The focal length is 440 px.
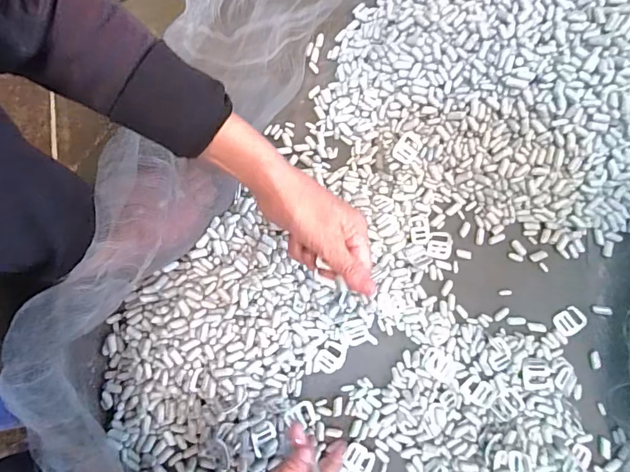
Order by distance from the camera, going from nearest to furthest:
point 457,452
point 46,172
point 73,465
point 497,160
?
point 46,172, point 73,465, point 457,452, point 497,160

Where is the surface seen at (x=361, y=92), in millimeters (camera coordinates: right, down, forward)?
(54, -168, 519)

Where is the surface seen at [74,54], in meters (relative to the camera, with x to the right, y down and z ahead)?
(-0.155, -0.118, 0.287)

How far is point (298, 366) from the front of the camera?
1.575ft

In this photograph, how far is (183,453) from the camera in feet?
1.534

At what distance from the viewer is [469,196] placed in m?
0.515

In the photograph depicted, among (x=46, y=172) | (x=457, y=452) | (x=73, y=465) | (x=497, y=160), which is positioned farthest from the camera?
(x=497, y=160)

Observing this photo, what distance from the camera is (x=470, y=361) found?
0.480 metres

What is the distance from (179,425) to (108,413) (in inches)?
3.08

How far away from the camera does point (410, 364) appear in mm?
474

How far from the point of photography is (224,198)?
489 millimetres

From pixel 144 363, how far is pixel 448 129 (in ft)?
1.371

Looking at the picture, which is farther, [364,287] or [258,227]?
[258,227]

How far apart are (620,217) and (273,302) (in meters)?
0.402

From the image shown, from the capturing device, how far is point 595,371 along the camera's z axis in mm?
479

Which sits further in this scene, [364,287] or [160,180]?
[160,180]

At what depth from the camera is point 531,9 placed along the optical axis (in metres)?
0.463

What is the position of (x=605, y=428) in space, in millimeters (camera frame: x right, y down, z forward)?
(308, 204, 469)

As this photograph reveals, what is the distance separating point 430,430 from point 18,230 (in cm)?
40.9

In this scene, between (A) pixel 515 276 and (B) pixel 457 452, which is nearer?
(B) pixel 457 452

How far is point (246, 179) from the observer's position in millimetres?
341

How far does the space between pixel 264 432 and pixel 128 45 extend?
37.6 cm

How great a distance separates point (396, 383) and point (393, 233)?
0.532 feet
